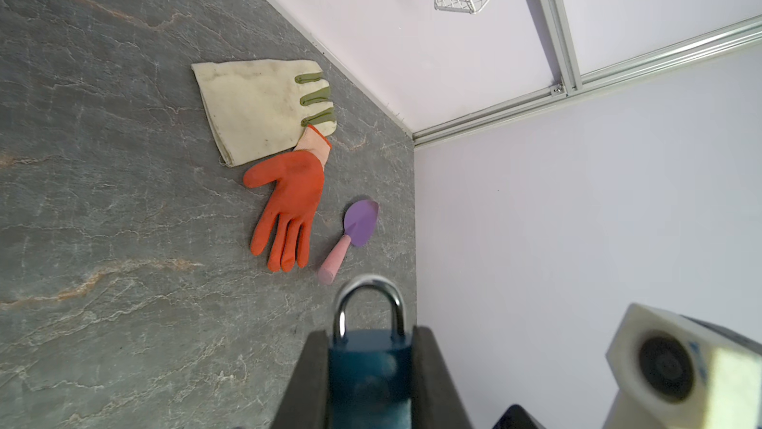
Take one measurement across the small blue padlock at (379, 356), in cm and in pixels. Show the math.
Real size ≈ 2.1 cm
Endpoints: (329, 356), (410, 356)
Size in the image = 410 - 329 = 81 px
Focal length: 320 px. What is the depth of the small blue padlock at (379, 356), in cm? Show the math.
Distance = focal length · real size / size in the image = 320 · 2.1 / 81 = 8.3 cm
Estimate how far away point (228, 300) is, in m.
0.381
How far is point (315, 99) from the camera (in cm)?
56.9
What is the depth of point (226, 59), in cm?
45.2
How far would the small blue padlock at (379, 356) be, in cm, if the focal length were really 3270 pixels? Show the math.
Distance = focal length · real size / size in the image = 3270 · 2.1 / 81 = 84.8 cm
